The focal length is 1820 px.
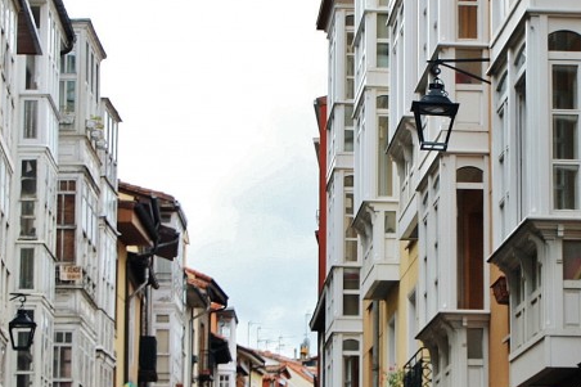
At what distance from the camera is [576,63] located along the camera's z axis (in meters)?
17.4

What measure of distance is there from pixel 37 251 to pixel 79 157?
755 centimetres

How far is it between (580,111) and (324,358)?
2980 centimetres

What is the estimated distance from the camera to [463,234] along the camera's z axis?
22996mm

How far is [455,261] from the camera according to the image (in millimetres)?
22430

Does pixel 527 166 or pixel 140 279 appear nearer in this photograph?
pixel 527 166

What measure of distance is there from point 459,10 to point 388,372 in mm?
10287

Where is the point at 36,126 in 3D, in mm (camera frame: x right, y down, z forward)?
(-5469, -1437, 39665)

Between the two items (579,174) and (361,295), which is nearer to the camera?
(579,174)

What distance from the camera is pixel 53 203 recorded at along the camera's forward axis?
4064cm

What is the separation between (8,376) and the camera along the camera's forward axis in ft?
111

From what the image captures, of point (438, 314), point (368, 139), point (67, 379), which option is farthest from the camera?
point (67, 379)

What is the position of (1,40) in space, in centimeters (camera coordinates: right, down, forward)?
(-539, -286, 3447)

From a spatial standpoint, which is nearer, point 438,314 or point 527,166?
point 527,166

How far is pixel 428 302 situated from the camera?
78.0 ft

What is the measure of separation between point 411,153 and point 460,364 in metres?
5.79

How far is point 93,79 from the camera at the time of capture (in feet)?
161

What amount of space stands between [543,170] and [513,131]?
1195 millimetres

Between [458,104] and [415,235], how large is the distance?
6.83m

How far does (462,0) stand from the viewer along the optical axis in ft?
76.6

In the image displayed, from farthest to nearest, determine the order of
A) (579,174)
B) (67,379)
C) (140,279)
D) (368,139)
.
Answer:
1. (140,279)
2. (67,379)
3. (368,139)
4. (579,174)

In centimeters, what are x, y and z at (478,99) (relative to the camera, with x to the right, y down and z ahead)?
(241, -120, 2330)

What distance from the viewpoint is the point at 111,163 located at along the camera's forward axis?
52.7 meters
